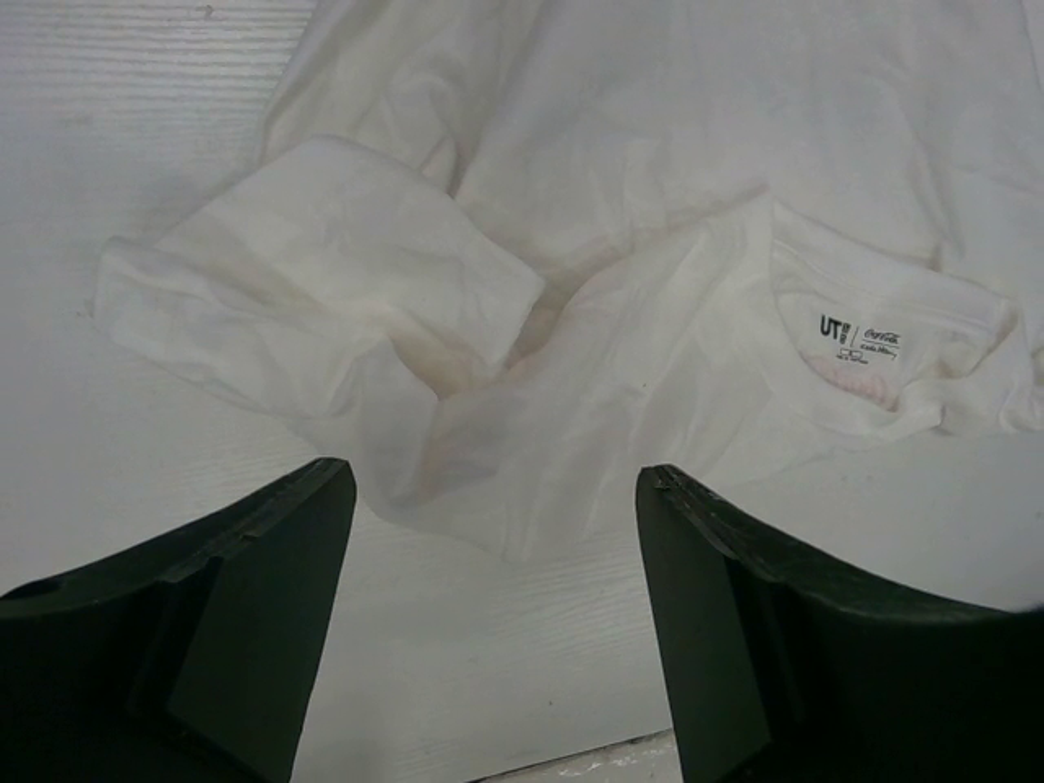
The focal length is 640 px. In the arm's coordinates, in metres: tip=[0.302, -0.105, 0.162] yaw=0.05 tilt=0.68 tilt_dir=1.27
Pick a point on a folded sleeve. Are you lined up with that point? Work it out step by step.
Folded sleeve: pixel (328, 278)
Going straight down, the gripper lands at: (437, 389)
Gap right in the picture: about -0.036 m
Gap up in the picture: about 0.038 m
Picture right, in the arm's axes = (cos(yaw), sin(yaw)) = (cos(0.05), sin(0.05)) = (0.999, 0.050)
Picture up, in the arm's axes = (-sin(yaw), cos(yaw)) = (-0.050, 0.999)
Move = gap right * picture right + gap up * picture up = -0.036 * (0.999, 0.050) + 0.038 * (-0.050, 0.999) = (-0.038, 0.036) m
New position = tip + move = (0.302, -0.105) + (-0.038, 0.036) = (0.264, -0.069) m
Length of the move = sqrt((-0.038)^2 + 0.036^2) = 0.052 m
Lined up (within 0.02 m)? 0.052 >= 0.02, so no
